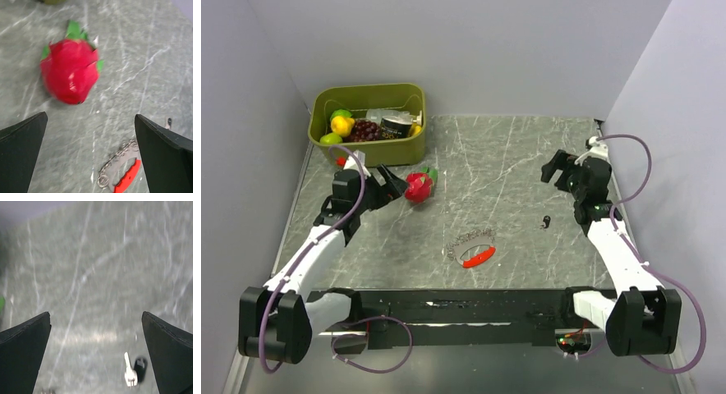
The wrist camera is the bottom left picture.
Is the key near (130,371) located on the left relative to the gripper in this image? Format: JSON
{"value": false}
